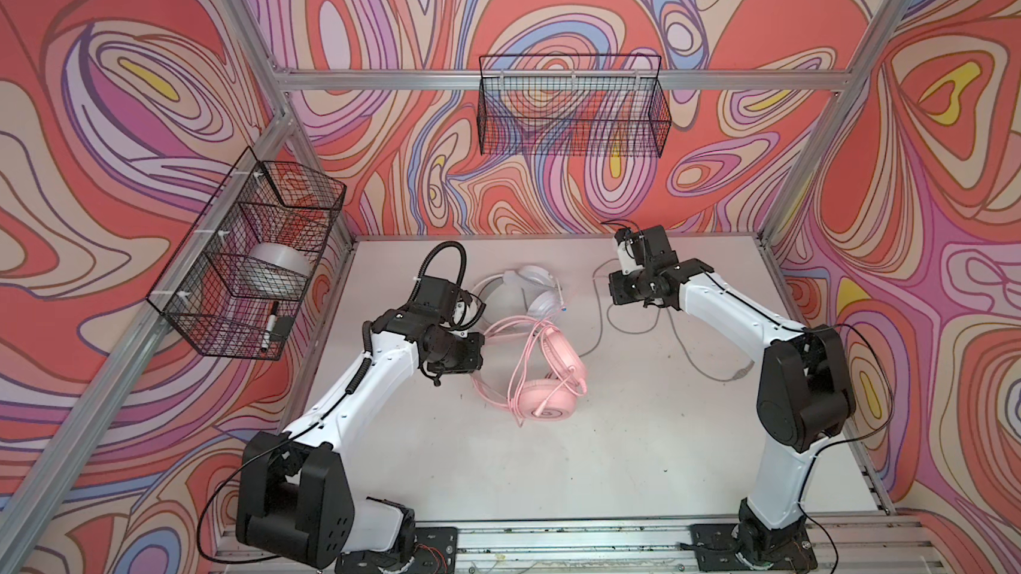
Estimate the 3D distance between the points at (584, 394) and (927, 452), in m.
0.603
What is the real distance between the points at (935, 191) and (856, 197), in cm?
17.0
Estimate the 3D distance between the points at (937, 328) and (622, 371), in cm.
55.4
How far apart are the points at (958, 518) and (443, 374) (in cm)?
85.9
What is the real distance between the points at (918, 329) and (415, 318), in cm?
86.3
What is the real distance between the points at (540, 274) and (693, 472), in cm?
51.9
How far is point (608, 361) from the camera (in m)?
0.989
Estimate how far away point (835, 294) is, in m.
0.998
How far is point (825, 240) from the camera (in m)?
1.036
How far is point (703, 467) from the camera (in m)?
0.844
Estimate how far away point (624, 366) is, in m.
0.991
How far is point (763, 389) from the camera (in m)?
0.537
